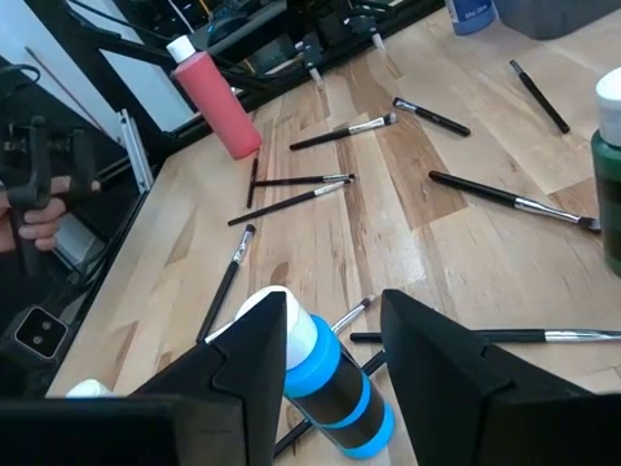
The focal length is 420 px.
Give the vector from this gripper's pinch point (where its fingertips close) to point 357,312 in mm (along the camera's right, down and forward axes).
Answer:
(23, 33, 164)

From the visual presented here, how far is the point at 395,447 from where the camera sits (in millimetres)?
202

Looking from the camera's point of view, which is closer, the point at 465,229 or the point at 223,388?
the point at 223,388

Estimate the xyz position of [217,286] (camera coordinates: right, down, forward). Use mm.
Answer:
(-84, 49, 377)

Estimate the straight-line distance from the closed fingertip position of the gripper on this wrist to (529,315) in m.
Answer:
0.154

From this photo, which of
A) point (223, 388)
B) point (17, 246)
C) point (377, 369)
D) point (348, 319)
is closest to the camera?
point (223, 388)

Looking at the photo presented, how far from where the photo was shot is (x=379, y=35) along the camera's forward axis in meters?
0.637

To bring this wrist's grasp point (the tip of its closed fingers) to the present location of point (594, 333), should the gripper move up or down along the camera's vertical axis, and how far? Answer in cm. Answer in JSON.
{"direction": "down", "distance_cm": 2.8}

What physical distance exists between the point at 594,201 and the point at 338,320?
0.171 metres

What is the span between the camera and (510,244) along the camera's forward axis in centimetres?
25.7

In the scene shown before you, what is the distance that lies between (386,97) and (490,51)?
0.120 metres

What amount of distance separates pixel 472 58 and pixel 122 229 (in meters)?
0.509

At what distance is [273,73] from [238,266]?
1.597 ft

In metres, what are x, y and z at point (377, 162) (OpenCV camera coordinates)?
(0.063, -0.067, 0.401)

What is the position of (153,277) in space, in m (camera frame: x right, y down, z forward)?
(-0.171, 0.049, 0.451)

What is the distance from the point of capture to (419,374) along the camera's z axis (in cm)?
8.0

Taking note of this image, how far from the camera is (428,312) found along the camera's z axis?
0.089 m

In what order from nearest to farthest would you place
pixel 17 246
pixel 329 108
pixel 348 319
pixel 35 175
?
pixel 348 319 < pixel 35 175 < pixel 17 246 < pixel 329 108

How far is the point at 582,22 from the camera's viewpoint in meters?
0.394

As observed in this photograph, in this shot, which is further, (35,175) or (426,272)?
(35,175)

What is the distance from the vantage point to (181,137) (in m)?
0.757

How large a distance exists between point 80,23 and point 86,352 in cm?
49.8

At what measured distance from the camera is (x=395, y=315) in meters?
0.091

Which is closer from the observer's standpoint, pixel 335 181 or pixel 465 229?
pixel 465 229

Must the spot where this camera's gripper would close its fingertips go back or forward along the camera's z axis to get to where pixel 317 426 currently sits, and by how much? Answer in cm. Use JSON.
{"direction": "forward", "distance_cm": 7.8}

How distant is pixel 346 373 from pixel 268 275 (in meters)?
0.185

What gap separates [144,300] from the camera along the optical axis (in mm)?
423
